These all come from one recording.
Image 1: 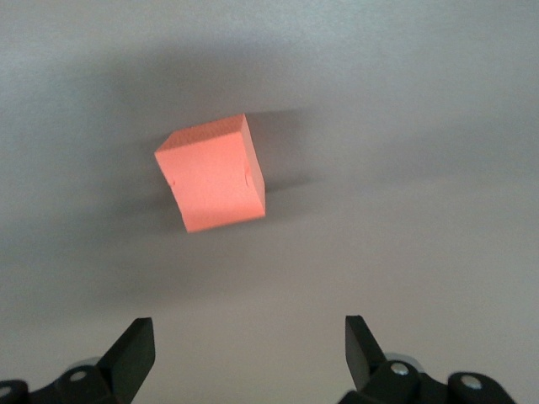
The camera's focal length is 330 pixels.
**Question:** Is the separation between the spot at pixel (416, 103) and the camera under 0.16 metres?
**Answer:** no

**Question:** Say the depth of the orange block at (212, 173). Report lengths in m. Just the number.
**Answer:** 0.226

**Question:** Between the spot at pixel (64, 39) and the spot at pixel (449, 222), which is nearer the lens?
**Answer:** spot at pixel (64, 39)

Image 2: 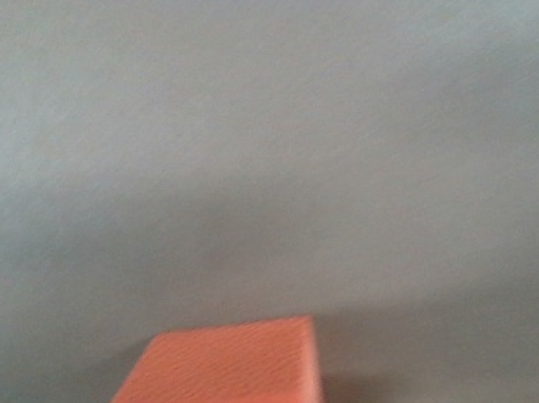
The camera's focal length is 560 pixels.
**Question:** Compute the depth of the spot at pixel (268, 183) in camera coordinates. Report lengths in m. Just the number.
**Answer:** 0.204

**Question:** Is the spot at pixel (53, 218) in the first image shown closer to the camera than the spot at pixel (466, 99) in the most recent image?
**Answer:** no

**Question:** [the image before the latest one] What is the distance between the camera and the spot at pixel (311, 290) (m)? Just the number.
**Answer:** 0.341

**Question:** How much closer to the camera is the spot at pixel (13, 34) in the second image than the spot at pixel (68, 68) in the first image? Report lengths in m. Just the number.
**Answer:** 0.042

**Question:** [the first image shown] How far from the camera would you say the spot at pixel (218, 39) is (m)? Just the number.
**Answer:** 0.240

